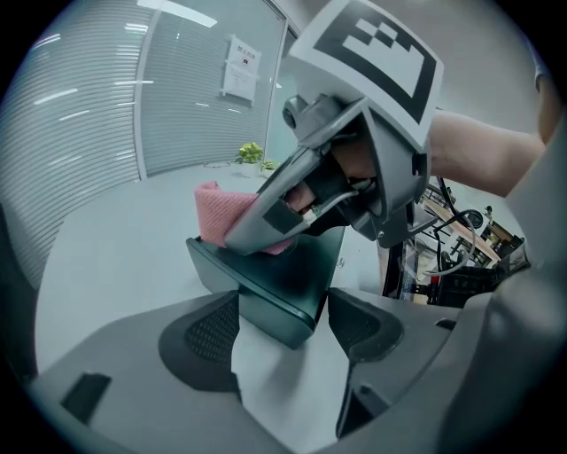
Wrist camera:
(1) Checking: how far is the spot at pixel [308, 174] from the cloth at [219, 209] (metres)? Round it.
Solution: approx. 0.08 m
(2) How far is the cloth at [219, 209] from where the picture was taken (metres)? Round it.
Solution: approx. 0.11 m
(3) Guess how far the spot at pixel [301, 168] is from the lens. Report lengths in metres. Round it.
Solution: approx. 0.07 m
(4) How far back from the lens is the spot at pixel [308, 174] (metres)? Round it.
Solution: approx. 0.08 m
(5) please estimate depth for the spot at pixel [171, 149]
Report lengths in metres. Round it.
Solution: approx. 0.56 m
